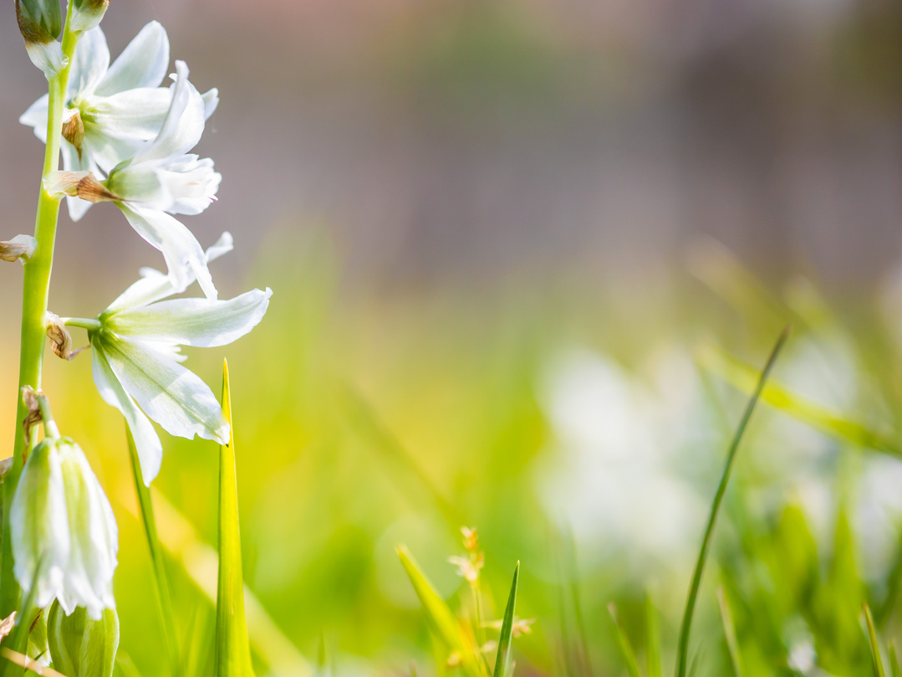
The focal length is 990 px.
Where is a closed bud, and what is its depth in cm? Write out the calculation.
Location: (63, 530)
Edges: (46, 416), (73, 608)
Span in pixels = √((73 − 46)² + (608 − 416)²) = 194 px
Actual span ≈ 2.6 cm
Depth = focal length × actual span / span in pixels = 990 × 2.6 / 194 = 13.3 cm
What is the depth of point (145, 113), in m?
0.162
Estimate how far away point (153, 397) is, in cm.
15.6
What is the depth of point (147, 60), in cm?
17.0
